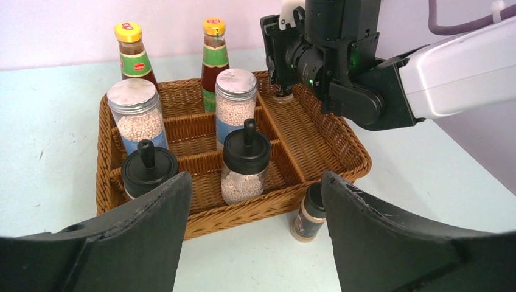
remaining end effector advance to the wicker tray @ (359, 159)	173 millimeters
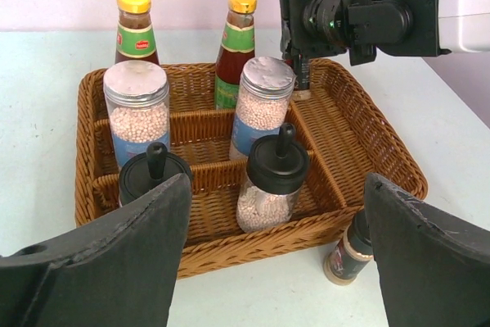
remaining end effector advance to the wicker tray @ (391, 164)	202 millimeters
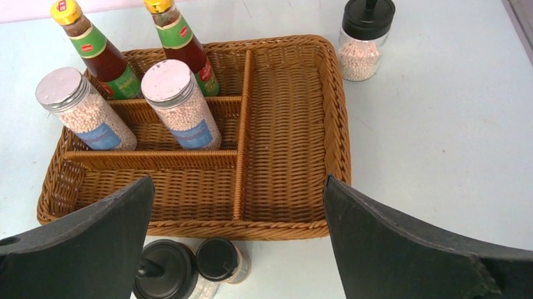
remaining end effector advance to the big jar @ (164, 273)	6 millimeters
